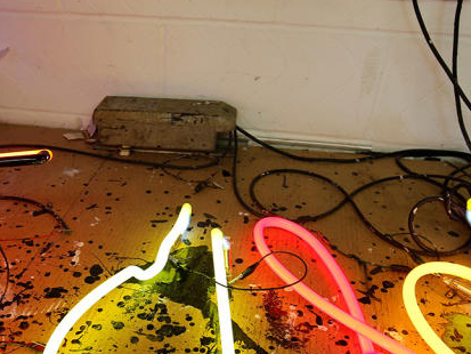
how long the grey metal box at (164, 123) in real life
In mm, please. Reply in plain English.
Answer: The true length of the grey metal box at (164, 123), not its pixel size, is 218 millimetres.
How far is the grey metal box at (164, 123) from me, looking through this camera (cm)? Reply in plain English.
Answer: The range from the camera to the grey metal box at (164, 123) is 81.0 centimetres.
